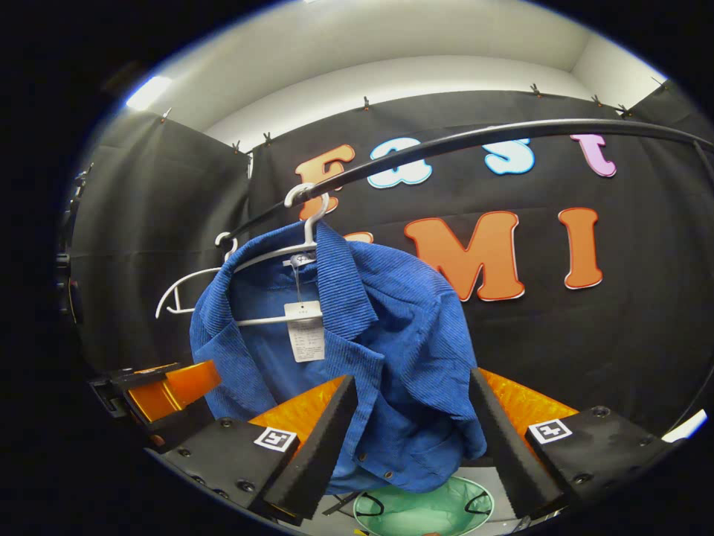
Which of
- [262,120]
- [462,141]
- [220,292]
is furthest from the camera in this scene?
[262,120]

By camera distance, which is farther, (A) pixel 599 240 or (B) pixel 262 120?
(B) pixel 262 120

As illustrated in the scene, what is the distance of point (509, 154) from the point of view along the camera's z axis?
2.060 feet

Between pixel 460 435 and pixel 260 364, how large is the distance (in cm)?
37.4

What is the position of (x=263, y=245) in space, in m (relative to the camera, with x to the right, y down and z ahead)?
(-0.125, -0.034, 0.299)

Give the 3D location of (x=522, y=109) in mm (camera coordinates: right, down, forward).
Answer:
(645, -798, 608)

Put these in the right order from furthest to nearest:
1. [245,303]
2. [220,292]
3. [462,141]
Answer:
[245,303] > [220,292] > [462,141]

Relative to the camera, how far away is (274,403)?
0.28m

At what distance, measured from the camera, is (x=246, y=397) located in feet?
0.81

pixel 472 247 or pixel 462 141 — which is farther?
pixel 472 247

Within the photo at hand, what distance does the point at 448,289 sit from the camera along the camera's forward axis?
0.987ft

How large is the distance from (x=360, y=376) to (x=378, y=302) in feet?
0.35

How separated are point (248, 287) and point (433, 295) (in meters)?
0.25

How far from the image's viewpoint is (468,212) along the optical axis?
0.68m

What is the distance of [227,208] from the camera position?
0.93 metres

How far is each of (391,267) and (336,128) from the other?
0.92 meters

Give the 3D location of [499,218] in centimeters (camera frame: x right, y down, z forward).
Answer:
(44.0, -18.4, 63.8)

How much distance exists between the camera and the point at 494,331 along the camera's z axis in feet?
2.11

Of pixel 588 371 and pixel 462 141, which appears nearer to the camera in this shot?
pixel 462 141

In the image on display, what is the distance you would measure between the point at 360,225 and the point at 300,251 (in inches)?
21.23

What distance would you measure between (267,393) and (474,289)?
64.5 centimetres

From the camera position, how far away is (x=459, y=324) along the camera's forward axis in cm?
28.9

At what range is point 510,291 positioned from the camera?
0.62 meters
